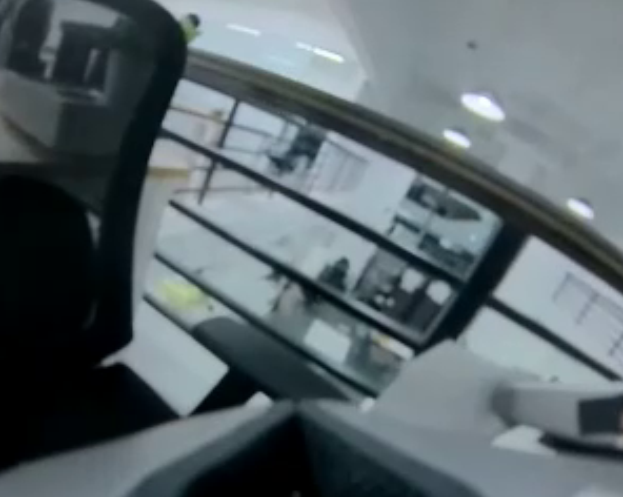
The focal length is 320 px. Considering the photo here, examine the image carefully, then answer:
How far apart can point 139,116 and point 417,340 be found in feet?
2.273

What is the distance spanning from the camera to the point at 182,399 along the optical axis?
0.862 m

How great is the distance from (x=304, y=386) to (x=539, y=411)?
0.957 feet

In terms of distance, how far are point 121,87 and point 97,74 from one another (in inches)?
1.39

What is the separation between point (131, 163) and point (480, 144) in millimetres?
6177

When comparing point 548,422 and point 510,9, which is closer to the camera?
point 548,422

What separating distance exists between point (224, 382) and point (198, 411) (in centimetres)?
8.6

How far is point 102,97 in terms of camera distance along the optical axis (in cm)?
31.8

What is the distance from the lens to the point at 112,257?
0.384 m

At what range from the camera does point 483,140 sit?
5.250 metres

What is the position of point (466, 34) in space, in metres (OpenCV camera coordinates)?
(1.922, -2.607, 3.280)

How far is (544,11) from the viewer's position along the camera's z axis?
233.5cm

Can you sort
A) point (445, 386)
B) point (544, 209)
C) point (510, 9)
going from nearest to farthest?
point (445, 386)
point (544, 209)
point (510, 9)

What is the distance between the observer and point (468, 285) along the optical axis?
62.8 centimetres

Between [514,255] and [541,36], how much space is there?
3.754 metres

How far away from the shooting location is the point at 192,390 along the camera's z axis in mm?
901

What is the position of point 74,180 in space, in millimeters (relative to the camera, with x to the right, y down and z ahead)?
(-279, -82, 315)

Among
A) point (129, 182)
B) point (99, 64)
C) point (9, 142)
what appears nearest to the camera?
point (9, 142)

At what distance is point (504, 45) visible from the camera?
3144 millimetres

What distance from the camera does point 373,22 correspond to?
3.048 m

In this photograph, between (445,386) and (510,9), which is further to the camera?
(510,9)

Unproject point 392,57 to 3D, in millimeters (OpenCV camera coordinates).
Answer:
(1178, -2708, 4084)

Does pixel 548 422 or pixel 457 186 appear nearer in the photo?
pixel 548 422
